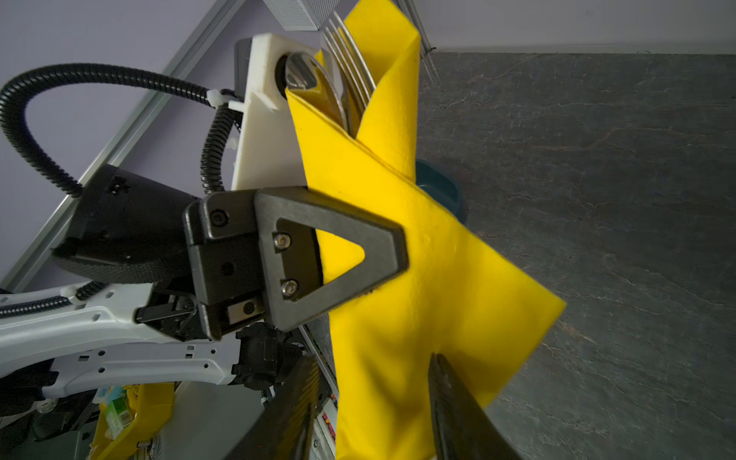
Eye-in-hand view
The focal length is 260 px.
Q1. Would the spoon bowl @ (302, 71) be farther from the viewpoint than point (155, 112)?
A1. nope

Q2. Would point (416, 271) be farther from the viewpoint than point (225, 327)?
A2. nope

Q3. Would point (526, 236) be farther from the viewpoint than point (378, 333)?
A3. yep

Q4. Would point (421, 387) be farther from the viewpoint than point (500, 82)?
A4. nope

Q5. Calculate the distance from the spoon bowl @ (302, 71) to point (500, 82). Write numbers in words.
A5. five hundred fifty-eight millimetres

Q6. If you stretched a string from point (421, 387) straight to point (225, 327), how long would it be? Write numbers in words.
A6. one hundred one millimetres

